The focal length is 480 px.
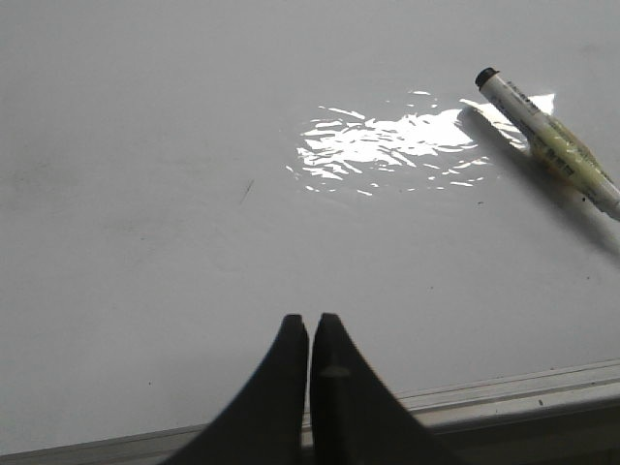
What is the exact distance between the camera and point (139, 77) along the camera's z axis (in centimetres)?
32.4

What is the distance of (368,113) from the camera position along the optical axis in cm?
31.3

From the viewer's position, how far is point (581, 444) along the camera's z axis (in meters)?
0.248

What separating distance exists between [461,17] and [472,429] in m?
0.264

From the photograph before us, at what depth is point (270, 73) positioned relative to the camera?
32.6cm

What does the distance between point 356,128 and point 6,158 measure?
219 millimetres

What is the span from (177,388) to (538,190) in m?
0.237

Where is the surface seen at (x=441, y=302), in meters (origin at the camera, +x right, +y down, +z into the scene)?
(0.074, 0.051, 0.270)

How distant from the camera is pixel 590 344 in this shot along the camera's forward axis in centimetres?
25.9

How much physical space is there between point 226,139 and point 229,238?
6.8 cm

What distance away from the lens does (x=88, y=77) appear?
32.3cm

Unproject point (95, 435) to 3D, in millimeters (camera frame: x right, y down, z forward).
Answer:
(-110, 113, 246)

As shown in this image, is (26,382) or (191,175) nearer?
(26,382)

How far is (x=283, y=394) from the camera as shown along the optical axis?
0.256ft

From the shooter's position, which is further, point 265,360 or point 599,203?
point 599,203

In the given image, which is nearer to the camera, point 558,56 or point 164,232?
point 164,232

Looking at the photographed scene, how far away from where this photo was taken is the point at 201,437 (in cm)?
6.6

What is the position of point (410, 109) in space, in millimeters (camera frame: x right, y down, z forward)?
(65, -67, 313)

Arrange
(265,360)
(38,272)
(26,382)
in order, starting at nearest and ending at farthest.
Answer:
(265,360) → (26,382) → (38,272)

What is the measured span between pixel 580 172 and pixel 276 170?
0.575 feet

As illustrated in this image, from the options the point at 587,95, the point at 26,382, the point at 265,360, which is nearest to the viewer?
the point at 265,360

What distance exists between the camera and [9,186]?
29.2 centimetres

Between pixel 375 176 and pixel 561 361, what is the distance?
144 mm
